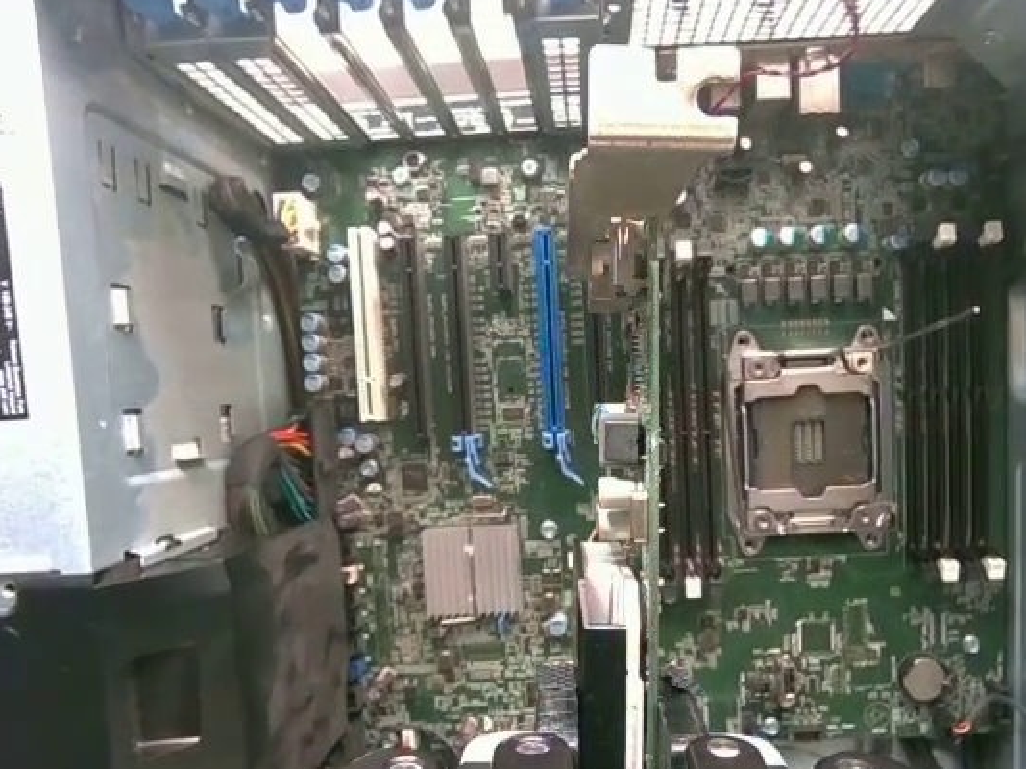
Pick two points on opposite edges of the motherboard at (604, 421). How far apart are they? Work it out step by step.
Physical size ~ 30.4 cm
Edge pixels: (339, 444), (1002, 389)
Size in pixels = sqrt((1002 - 339)**2 + (444 - 389)**2) = 665 px
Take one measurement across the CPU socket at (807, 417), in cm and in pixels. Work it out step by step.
Physical size ~ 8.3 cm
Edge pixels: (806, 350), (811, 533)
Size in pixels = sqrt((811 - 806)**2 + (533 - 350)**2) = 183 px
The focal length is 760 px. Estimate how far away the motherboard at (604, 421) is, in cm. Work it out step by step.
Distance = focal length * physical size / size in pixels = 760 * 30.4 / 665 = 34.7 cm
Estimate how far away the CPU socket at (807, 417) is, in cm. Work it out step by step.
Distance = focal length * physical size / size in pixels = 760 * 8.3 / 183 = 34.5 cm
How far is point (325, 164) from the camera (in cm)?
34.3
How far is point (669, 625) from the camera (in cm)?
35.6
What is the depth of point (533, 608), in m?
0.356
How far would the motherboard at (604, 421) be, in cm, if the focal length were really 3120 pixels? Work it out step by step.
Distance = focal length * physical size / size in pixels = 3120 * 30.4 / 665 = 142.6 cm
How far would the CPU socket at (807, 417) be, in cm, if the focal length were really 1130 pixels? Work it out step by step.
Distance = focal length * physical size / size in pixels = 1130 * 8.3 / 183 = 51.3 cm
